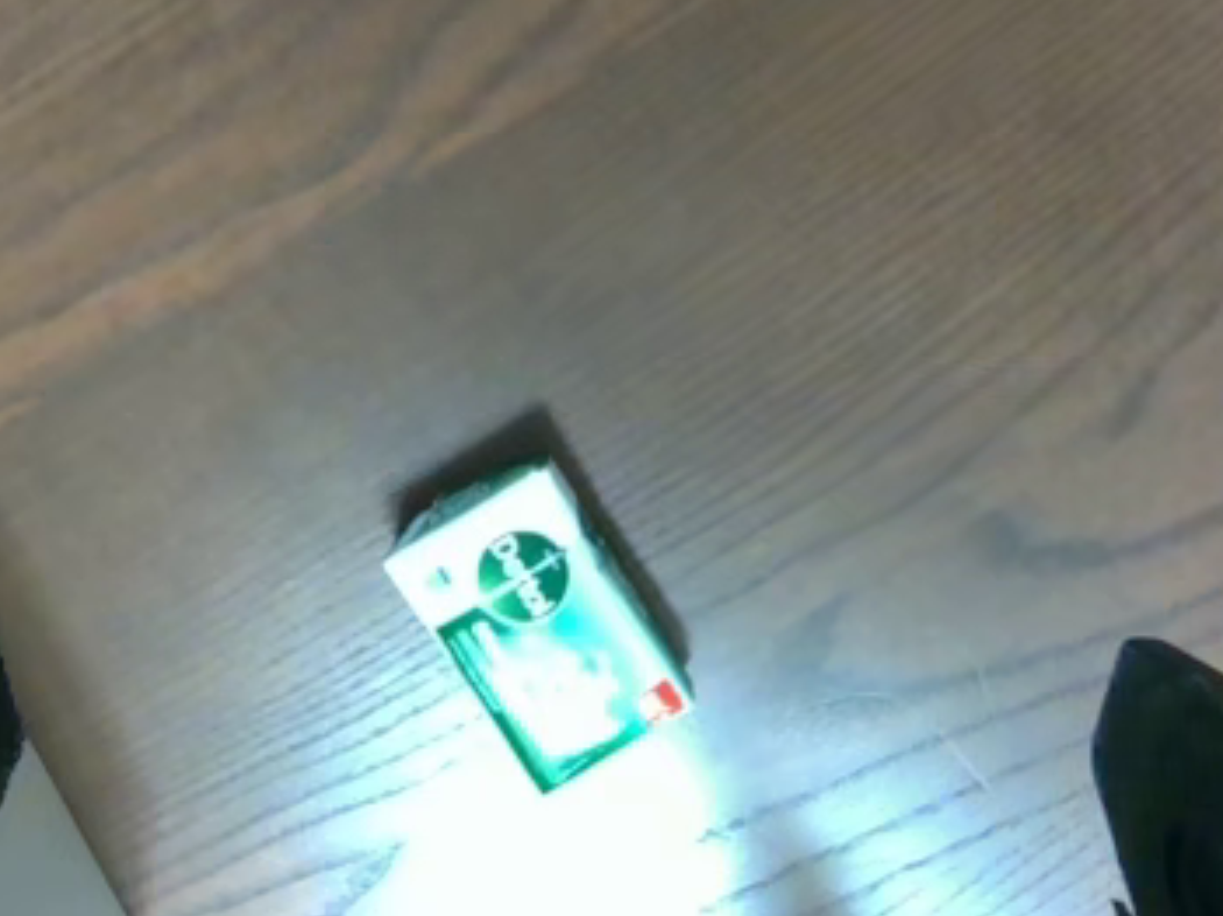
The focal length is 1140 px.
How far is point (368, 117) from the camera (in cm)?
34.6
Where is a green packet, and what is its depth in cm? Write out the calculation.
Location: (504, 575)
Endpoints: (456, 495), (618, 749)
Apparent span = sqrt((618 - 456)^2 + (749 - 495)^2) = 301 px
True span: about 8.8 cm
Depth = focal length * true span / apparent span = 1140 * 8.8 / 301 = 33.3 cm
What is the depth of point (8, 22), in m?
0.345
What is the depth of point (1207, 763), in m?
0.079
